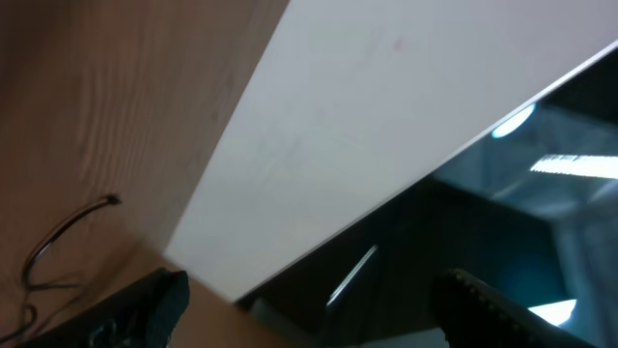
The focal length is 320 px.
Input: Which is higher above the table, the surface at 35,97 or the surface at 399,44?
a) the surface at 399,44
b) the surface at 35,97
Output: a
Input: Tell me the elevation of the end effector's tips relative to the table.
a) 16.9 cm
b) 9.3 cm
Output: a
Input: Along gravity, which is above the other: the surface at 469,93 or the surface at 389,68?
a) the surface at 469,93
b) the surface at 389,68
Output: a
